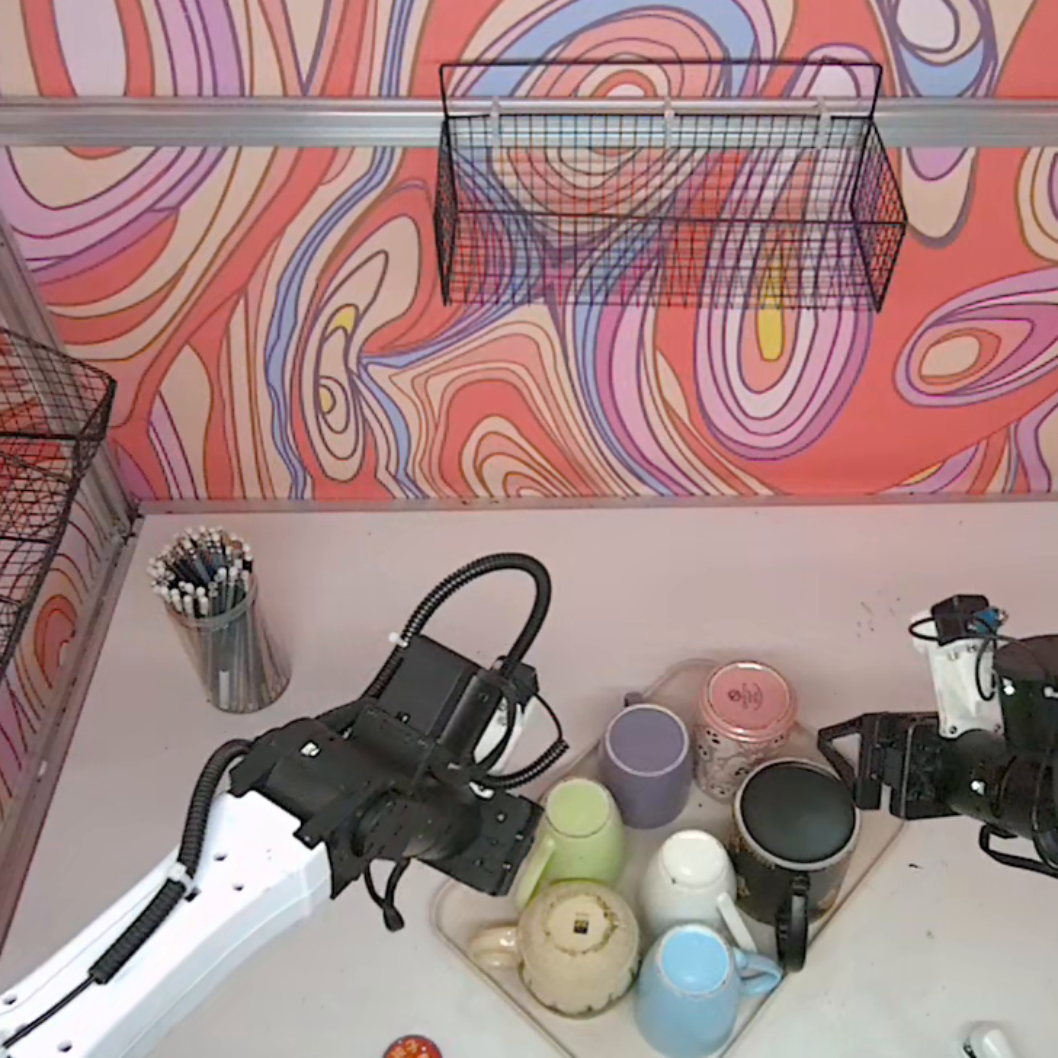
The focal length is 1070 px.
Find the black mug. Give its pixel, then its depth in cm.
(791, 852), 82.6 cm
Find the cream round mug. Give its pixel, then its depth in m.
(574, 946), 0.805 m
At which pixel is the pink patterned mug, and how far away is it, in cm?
(744, 708), 91.9 cm
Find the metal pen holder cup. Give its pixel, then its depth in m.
(239, 661), 1.008 m
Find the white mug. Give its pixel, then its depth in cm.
(689, 878), 82.2 cm
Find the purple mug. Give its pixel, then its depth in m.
(645, 747), 0.929 m
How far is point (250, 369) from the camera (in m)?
1.129
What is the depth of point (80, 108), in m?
0.912
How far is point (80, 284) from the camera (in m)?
1.036
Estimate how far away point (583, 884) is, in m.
0.854
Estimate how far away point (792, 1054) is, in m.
0.849
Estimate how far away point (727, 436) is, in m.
1.208
